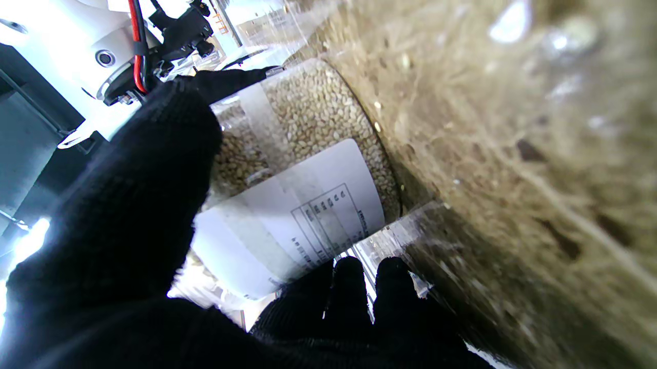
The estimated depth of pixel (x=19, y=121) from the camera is 2.602 m.
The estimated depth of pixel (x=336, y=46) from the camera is 0.095 m.
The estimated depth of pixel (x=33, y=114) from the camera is 2.710 m.
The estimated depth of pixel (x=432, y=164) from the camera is 0.071 m.
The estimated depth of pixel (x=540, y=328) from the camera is 0.061 m.
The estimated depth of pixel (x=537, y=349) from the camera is 0.067 m.
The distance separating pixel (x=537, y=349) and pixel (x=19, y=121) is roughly 4.003 m.
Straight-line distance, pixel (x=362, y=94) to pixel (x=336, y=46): 0.019 m.
